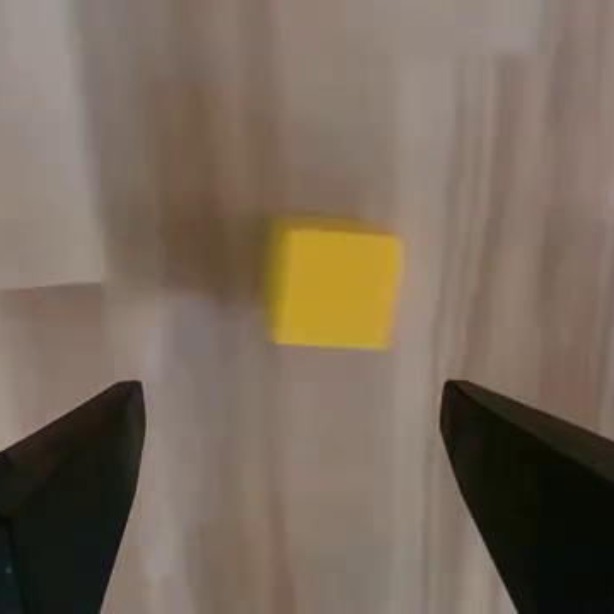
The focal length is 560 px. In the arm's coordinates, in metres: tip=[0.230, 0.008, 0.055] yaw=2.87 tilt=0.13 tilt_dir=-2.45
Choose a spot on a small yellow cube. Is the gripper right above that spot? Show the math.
Small yellow cube: pixel (335, 285)
Going straight down, the gripper lands at: (279, 349)
Offset right in the image ≈ 0.013 m
Offset up in the image ≈ 0.016 m
Image right, in the arm's axes = (cos(yaw), sin(yaw)) = (cos(2.87), sin(2.87)) = (-0.963, 0.268)
Image up, in the arm's axes = (-sin(yaw), cos(yaw)) = (-0.268, -0.963)
Move = offset right · image right + offset up · image up = 0.013 · (-0.963, 0.268) + 0.016 · (-0.268, -0.963) = (-0.017, -0.012) m
Target = tip + move = (0.230, 0.008) + (-0.017, -0.012) = (0.213, -0.004) m
Distance to move = √((-0.017)² + (-0.012)²) = 0.021 m
Lined up (within 0.02 m)? 0.021 ≥ 0.02, so no
